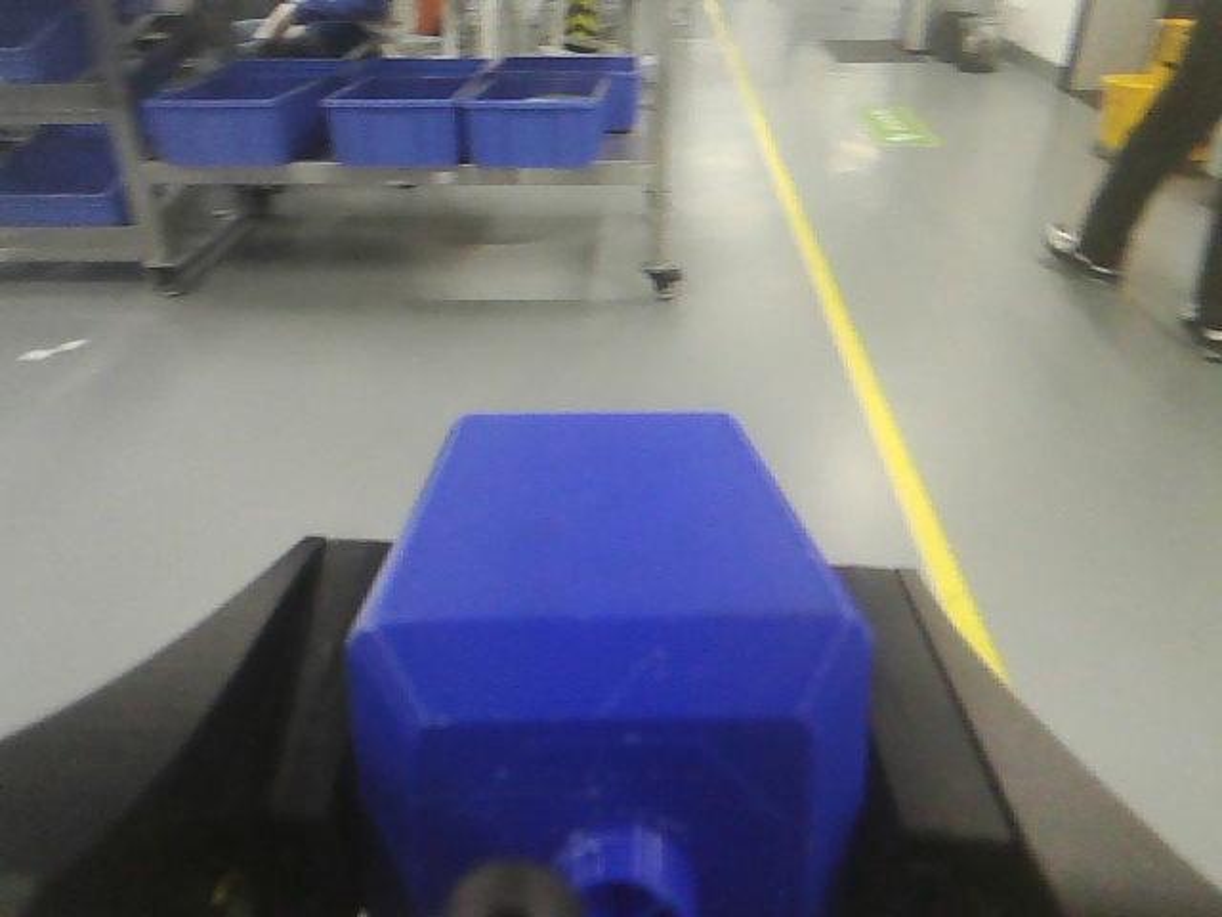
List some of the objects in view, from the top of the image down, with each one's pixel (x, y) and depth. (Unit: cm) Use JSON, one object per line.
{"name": "blue plastic bin", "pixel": [247, 113], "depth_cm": 243.5}
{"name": "blue plastic bin", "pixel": [514, 119], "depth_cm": 238.6}
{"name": "blue plastic bin", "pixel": [377, 121], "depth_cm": 240.4}
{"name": "blue plastic bin", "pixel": [65, 174], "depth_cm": 276.4}
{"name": "metal cart", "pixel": [174, 258], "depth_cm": 272.4}

